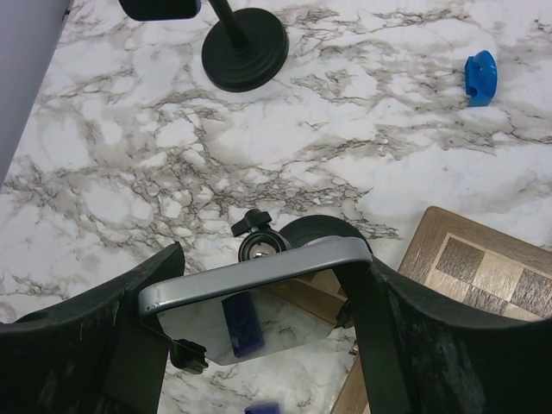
| distance camera to the surface at <410, 212> (cm) | 33.1 |
| distance camera to the surface at <290, 192> (cm) | 36.9 |
| distance camera to the surface at <69, 340> (cm) | 7.0 |
| distance camera to the surface at <173, 261> (cm) | 13.6 |
| distance camera to the surface at <233, 253> (cm) | 37.0 |
